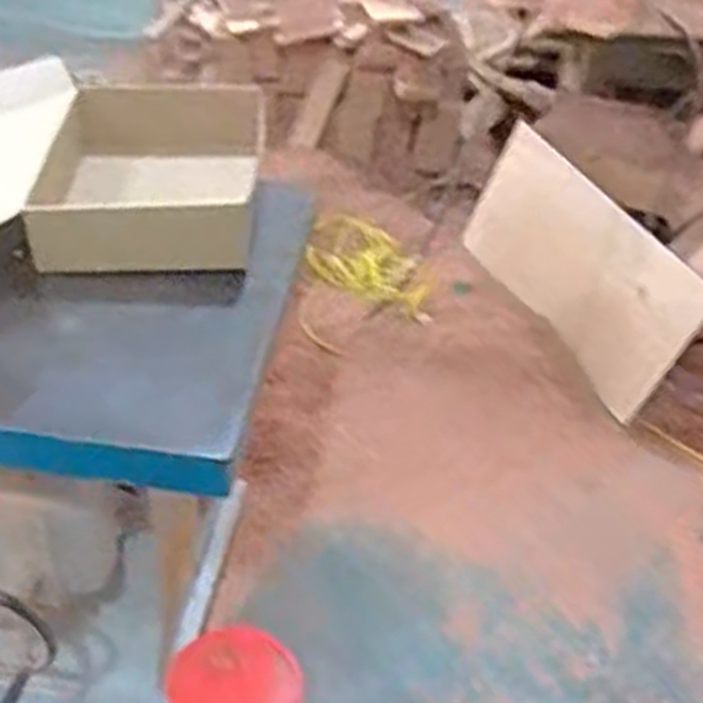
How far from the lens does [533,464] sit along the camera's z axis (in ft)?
7.024

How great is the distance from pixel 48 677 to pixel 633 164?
5.757 ft

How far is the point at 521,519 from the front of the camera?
2023 mm

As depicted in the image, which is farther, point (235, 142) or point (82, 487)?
point (235, 142)

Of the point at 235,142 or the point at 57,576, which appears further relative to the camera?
the point at 235,142

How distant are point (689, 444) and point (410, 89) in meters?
1.289

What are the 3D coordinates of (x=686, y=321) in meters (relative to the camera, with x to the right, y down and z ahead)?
(0.698, -0.055, 2.151)

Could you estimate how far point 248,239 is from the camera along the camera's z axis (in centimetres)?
120.4

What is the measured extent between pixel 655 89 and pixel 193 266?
1.937 metres

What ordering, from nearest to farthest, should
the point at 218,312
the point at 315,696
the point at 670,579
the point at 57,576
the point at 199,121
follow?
1. the point at 218,312
2. the point at 57,576
3. the point at 199,121
4. the point at 315,696
5. the point at 670,579

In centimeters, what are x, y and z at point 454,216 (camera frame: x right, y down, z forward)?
(27.9, -36.7, 281.1)

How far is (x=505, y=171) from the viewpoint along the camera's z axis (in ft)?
8.319

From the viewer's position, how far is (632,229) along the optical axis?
7.427ft

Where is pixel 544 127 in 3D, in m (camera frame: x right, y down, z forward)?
(0.475, -0.549, 2.578)

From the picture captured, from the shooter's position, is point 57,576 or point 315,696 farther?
point 315,696

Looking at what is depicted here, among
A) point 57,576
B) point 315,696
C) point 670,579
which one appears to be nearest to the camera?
point 57,576

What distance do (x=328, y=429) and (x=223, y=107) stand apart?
89.4cm

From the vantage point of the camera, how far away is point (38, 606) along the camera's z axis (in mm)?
1282

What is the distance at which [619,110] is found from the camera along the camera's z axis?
253.0cm

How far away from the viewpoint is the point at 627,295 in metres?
2.262

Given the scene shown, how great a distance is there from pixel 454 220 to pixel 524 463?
2.936ft

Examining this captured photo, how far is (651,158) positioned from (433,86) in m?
0.689

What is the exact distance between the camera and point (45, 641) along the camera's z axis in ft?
3.818
